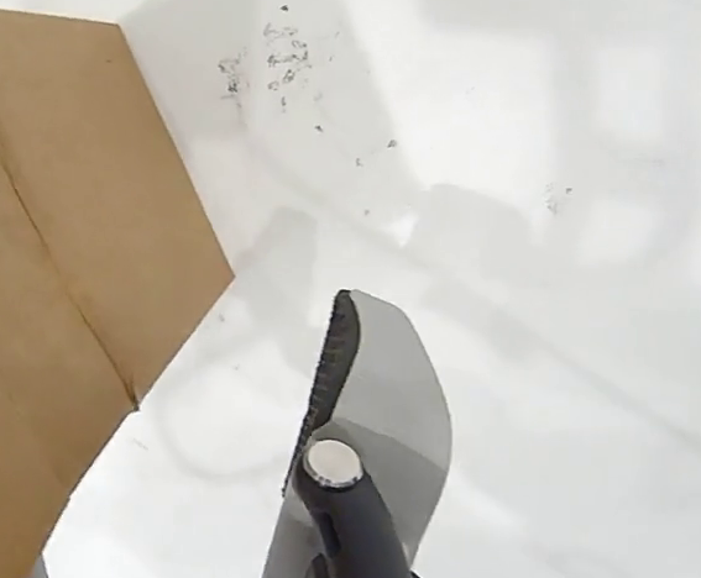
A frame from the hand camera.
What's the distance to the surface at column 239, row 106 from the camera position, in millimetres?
161 millimeters
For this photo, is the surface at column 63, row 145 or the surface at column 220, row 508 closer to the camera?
the surface at column 63, row 145
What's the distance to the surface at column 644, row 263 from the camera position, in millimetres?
159 millimeters
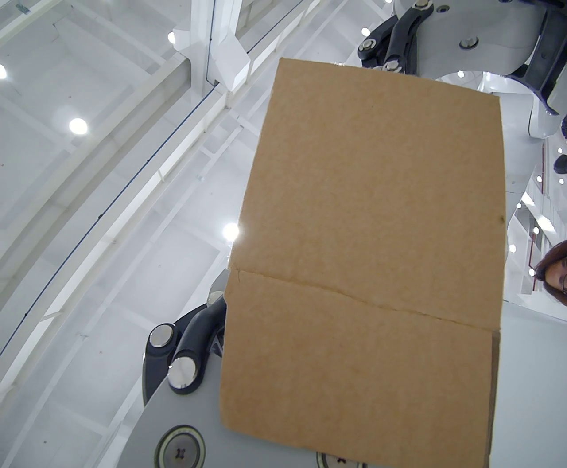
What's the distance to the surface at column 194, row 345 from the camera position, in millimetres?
65 millimeters
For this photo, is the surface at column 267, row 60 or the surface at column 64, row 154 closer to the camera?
the surface at column 64, row 154
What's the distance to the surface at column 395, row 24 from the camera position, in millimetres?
100 millimeters
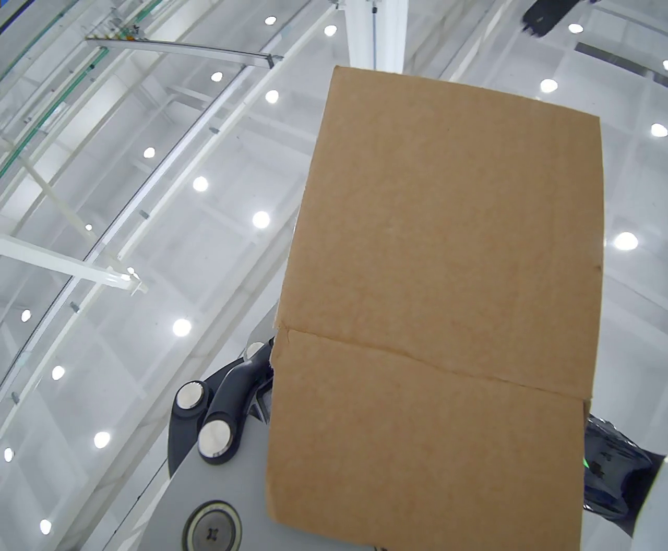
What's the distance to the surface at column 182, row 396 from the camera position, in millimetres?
74 millimeters
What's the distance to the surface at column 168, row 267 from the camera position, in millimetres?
3562 millimeters
